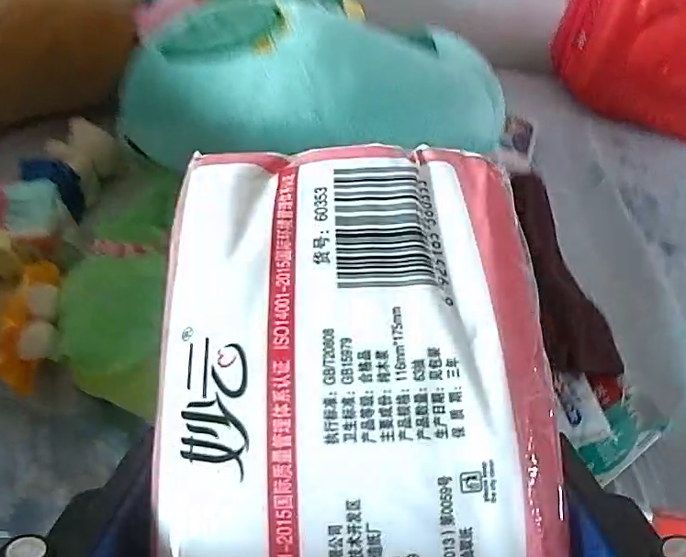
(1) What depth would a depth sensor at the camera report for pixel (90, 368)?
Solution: 26.5 cm
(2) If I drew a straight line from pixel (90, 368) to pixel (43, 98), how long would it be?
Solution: 32.2 cm
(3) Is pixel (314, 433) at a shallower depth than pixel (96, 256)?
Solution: yes
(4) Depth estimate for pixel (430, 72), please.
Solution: 28.0 cm
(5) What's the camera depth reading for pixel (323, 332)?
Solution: 9.5 cm
